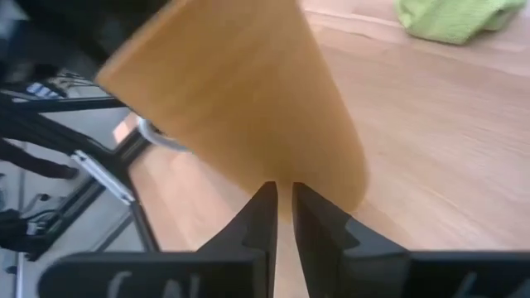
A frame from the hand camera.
### What's the horizontal offset of the green cloth at [445, 21] from the tool tip in this view?
0.249 metres right

### If the hand keeps moving straight where it points, how far until the fingertips are level with the green cloth at [445, 21]?
0.332 metres

